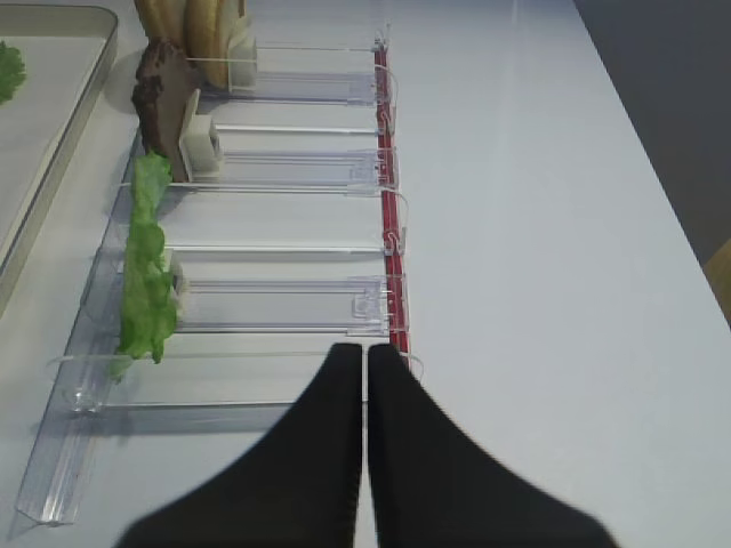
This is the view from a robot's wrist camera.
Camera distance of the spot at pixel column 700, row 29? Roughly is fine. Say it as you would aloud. five hundred seventy-five millimetres
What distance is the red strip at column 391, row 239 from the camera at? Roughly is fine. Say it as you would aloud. three hundred seventy-five millimetres
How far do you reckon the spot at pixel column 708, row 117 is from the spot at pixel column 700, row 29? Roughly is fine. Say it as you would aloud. one hundred fourteen millimetres
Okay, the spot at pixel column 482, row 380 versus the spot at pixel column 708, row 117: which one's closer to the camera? the spot at pixel column 482, row 380
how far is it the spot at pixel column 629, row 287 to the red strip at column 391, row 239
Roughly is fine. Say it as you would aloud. one hundred fifty-six millimetres
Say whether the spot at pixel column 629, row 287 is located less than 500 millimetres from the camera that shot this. yes
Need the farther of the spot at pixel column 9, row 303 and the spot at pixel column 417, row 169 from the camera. the spot at pixel column 417, row 169
